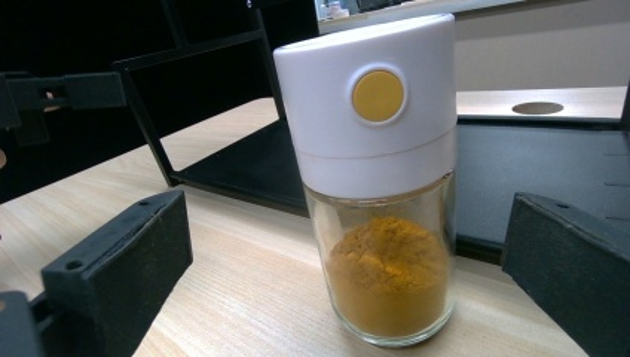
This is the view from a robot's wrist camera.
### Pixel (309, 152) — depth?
That's 4.6 in.

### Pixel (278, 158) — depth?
That's 15.0 in.

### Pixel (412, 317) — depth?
That's 5.6 in.

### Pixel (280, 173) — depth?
That's 13.5 in.

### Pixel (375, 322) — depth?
That's 5.8 in.

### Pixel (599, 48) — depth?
That's 48.3 in.

